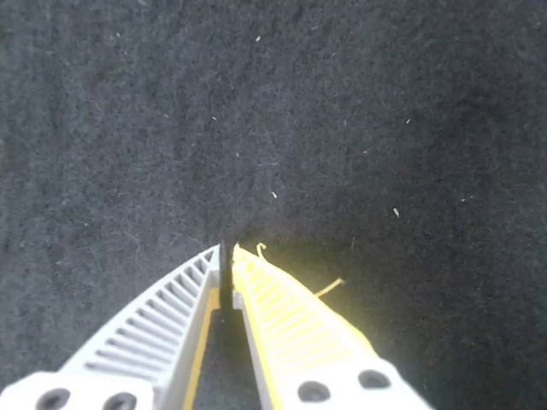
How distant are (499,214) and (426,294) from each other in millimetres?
37

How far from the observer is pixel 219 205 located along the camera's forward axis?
131 mm

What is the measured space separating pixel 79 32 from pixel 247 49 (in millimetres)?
58

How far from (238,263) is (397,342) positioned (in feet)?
0.202

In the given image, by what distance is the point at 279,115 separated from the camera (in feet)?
0.437

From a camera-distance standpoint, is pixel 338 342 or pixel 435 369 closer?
pixel 338 342

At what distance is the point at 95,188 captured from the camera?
132 millimetres

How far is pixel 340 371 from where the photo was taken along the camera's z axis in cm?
7.5

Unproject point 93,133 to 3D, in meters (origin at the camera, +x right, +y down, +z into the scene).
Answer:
(-0.058, -0.022, 0.132)

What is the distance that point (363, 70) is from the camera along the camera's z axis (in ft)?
0.440

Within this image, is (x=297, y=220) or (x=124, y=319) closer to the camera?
(x=124, y=319)

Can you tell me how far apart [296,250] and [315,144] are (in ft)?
0.120

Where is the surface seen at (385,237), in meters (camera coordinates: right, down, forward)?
(0.041, 0.013, 0.132)

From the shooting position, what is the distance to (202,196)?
13.2cm

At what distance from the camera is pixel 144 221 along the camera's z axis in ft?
0.430

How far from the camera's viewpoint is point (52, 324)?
129 mm

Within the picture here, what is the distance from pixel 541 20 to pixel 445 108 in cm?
4.8

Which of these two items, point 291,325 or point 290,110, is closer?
point 291,325

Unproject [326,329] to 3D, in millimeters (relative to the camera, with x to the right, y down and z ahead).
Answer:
(14, 29, 88)

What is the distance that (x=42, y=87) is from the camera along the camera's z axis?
133 millimetres

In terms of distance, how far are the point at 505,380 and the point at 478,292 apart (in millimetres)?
30
